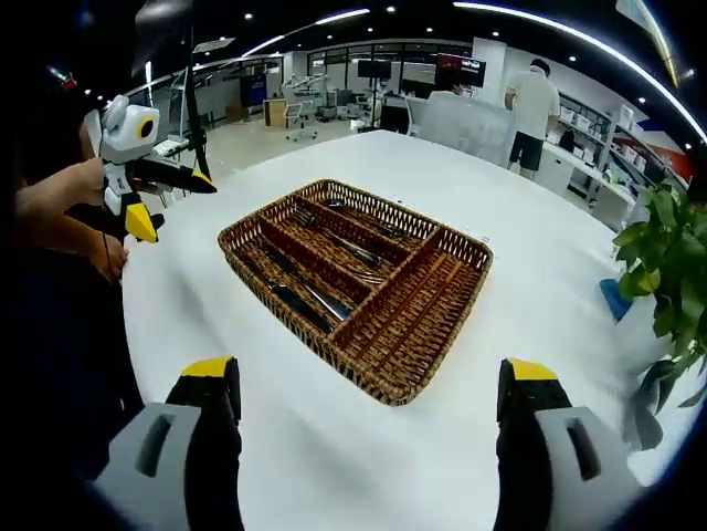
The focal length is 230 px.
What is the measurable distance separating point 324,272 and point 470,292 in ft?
0.69

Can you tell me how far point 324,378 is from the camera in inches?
8.96

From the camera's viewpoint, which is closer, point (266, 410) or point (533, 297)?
point (266, 410)

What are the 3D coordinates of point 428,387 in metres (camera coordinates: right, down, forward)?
(0.068, 0.143, 0.222)

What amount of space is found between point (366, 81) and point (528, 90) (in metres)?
4.21

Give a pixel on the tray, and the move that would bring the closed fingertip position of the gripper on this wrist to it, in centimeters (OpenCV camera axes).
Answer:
(458, 250), offset (13.5, -6.7, 22.3)

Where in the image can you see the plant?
[662, 266]

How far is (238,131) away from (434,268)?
19.565 feet

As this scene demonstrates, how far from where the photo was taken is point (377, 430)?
0.19m

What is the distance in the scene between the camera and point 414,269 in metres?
0.33

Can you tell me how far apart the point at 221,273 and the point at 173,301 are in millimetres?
100

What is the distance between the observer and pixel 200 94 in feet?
11.39

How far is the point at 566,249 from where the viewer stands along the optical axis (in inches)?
17.34

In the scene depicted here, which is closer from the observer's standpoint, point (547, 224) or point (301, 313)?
point (301, 313)

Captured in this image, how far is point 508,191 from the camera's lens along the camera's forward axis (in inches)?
25.41

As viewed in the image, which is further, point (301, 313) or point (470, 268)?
point (470, 268)

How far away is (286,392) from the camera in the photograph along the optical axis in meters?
0.21

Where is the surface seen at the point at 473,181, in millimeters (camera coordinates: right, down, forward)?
(339, -241, 660)

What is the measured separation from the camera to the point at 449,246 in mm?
358
